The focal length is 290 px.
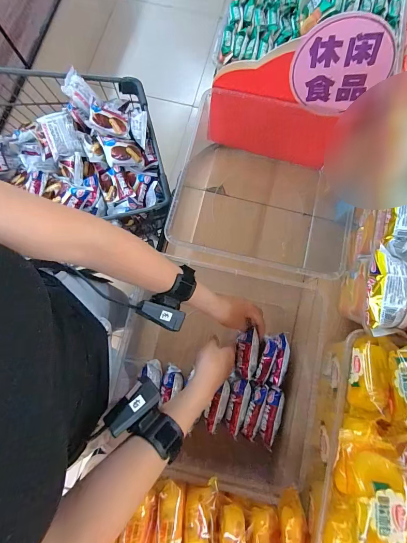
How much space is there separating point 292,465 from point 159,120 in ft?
5.166

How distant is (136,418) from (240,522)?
0.607 ft

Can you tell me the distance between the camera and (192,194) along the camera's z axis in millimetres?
642

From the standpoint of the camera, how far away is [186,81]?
66.14 inches

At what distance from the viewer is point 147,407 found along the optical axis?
364mm

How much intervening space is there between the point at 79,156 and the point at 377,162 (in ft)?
2.151

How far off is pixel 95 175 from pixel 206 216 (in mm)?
278

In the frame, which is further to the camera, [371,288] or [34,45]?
[34,45]

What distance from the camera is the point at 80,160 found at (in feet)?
2.214

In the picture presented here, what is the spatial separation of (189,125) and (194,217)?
1.040m

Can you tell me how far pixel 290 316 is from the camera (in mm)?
580

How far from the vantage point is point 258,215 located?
0.658 metres

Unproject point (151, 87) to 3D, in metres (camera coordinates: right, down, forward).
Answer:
(-0.320, -1.148, 1.776)

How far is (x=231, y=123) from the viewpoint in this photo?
595 mm

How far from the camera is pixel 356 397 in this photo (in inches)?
13.08

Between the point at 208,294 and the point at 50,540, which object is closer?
the point at 50,540

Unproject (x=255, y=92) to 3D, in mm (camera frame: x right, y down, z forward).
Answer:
(97, -328, 516)

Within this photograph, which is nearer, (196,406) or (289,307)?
(196,406)

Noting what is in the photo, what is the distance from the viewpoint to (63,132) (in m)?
0.662

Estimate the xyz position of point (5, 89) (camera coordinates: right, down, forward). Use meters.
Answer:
(-0.472, -0.439, 0.698)

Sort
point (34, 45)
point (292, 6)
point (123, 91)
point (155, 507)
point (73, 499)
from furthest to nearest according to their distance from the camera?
1. point (34, 45)
2. point (123, 91)
3. point (292, 6)
4. point (155, 507)
5. point (73, 499)

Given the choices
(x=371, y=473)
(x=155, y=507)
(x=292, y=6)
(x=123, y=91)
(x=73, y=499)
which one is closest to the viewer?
(x=371, y=473)

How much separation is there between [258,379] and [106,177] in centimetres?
56.4
